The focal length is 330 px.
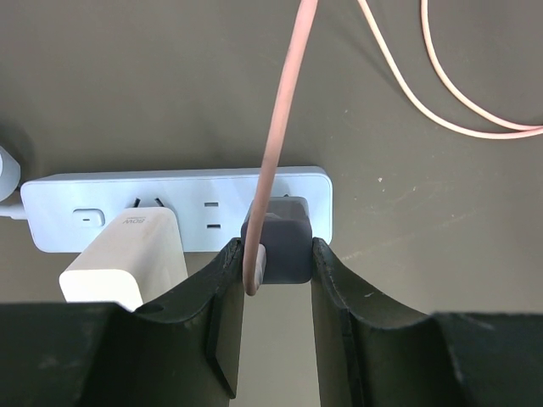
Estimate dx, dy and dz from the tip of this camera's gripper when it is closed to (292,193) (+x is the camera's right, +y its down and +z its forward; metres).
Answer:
(0.008, -0.024, 0.024)

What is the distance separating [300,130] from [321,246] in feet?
0.274

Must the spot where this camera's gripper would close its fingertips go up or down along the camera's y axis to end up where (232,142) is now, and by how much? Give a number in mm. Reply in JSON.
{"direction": "up", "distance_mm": 55}

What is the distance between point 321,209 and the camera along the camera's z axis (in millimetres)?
175

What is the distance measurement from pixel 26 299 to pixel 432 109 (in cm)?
29.7

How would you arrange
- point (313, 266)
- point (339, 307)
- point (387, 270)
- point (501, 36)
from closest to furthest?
point (339, 307)
point (313, 266)
point (501, 36)
point (387, 270)

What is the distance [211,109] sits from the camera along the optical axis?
0.189 metres

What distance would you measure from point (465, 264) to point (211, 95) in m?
0.187

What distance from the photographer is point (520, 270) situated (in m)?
0.209

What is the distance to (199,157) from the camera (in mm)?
197

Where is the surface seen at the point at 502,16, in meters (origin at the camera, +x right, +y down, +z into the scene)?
(0.116, -0.096, 0.168)

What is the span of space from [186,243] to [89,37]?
4.93 inches

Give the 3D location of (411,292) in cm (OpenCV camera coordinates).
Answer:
(8.9, 5.9, 21.7)

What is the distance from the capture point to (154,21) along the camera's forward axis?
17.6 cm

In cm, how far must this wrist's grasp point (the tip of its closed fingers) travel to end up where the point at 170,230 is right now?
5.8

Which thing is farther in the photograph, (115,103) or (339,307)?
(115,103)

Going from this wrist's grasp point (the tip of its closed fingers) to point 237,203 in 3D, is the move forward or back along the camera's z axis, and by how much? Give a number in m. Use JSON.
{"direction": "forward", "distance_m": 0.027}

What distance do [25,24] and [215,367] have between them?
0.687 ft

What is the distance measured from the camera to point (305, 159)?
195 mm

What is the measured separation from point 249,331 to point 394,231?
0.396 feet

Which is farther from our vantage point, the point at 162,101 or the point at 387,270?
the point at 387,270

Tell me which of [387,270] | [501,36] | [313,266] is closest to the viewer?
[313,266]

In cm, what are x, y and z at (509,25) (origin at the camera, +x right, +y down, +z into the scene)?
(12.0, -9.2, 16.9)

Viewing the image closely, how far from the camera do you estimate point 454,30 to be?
171mm

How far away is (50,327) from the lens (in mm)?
33

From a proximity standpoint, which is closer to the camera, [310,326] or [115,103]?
[115,103]

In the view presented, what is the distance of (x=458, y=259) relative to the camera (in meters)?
0.209
